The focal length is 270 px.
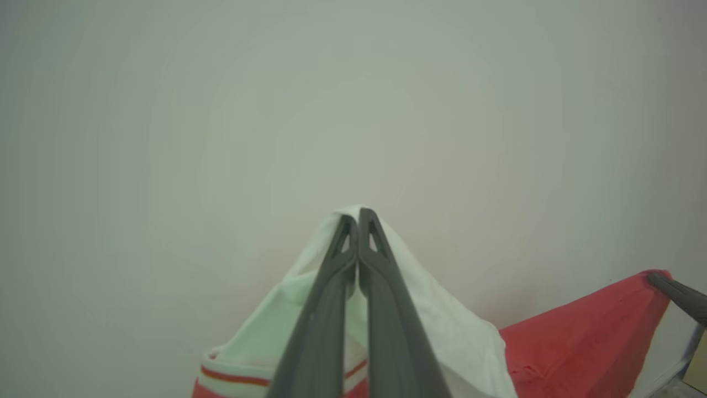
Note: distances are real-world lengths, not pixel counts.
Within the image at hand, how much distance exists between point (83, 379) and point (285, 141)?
0.735 feet

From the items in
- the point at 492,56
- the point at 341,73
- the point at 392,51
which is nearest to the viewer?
the point at 341,73

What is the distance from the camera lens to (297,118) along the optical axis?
206mm

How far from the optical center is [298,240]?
22.1cm

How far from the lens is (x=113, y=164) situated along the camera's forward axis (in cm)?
16.2

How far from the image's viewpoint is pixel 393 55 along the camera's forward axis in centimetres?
26.4

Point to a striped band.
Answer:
(232,380)

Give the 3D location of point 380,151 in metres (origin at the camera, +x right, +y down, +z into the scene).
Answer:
(0.026, -0.063, 0.279)

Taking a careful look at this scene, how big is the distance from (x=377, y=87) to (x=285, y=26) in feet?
0.344

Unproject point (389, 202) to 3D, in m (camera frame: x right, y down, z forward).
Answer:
(0.036, -0.010, 0.283)

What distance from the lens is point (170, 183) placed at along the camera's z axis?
0.581 ft

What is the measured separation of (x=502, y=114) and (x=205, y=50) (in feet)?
1.088

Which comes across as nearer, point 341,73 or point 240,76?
point 240,76

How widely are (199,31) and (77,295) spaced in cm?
19.2

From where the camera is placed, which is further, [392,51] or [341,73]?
[392,51]

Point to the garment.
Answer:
(580, 342)

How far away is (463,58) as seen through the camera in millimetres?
292

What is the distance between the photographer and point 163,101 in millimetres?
168

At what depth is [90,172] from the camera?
158 mm
